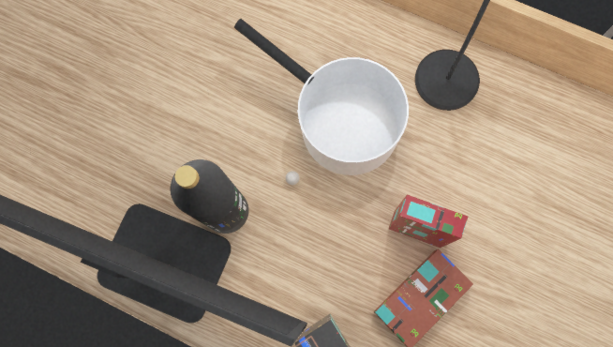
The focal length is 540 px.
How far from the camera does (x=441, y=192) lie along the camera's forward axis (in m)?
1.050

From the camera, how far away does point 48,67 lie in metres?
1.142

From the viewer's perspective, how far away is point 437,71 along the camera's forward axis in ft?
3.568

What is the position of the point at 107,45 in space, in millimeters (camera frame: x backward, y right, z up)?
(-1148, -419, 270)

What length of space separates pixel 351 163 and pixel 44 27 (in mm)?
730

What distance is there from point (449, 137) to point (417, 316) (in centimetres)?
35.6

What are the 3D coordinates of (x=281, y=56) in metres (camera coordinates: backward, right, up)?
(-0.990, -0.045, 0.213)

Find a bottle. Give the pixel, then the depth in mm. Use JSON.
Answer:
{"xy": [209, 196], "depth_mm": 801}

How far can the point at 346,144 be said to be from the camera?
3.527 ft

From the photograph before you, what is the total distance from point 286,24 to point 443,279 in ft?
1.988

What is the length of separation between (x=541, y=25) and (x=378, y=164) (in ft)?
1.284

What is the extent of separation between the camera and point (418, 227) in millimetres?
907

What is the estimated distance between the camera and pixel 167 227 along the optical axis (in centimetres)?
104.6

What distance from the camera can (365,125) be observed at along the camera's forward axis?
3.552 feet

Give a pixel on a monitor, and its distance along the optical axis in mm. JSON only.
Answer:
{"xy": [146, 239], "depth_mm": 1042}

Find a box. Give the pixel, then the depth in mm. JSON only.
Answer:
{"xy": [423, 298], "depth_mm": 970}

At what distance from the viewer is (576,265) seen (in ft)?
3.311
